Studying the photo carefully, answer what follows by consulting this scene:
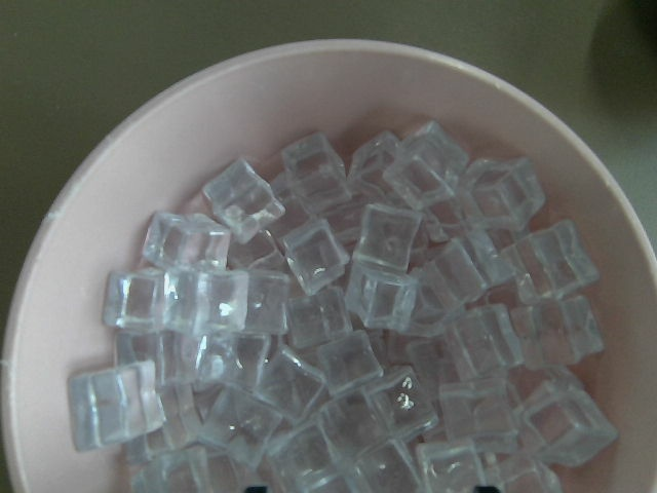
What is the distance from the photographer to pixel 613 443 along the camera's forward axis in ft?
0.538

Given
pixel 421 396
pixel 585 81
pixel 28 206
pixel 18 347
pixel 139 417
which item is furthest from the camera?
pixel 585 81

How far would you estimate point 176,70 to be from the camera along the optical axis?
0.243m

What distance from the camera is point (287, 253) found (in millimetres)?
189

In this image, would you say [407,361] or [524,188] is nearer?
[524,188]

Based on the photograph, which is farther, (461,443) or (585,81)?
(585,81)

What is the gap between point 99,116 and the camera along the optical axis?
237mm

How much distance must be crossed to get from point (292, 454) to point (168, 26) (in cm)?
21.5

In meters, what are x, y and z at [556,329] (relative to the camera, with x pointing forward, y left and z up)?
(0.175, -0.084, -0.031)

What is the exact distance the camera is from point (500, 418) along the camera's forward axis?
0.580 ft

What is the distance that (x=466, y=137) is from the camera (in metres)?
0.167

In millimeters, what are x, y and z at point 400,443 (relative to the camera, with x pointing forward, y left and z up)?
(183, -27, -77)

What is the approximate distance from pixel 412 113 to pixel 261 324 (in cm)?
9.8

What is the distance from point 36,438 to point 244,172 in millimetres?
108

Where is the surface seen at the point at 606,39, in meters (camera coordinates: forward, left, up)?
(0.268, -0.157, 0.117)

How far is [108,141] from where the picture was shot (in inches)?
5.34

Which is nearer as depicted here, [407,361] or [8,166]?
[407,361]

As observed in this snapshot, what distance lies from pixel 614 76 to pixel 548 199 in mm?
152

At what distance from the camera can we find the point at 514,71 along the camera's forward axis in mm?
261

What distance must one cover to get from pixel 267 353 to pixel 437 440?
7.4 cm

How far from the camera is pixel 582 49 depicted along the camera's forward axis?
266 millimetres

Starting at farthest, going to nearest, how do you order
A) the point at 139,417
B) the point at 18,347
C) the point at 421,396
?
the point at 421,396 → the point at 139,417 → the point at 18,347

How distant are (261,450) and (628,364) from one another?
0.136 metres
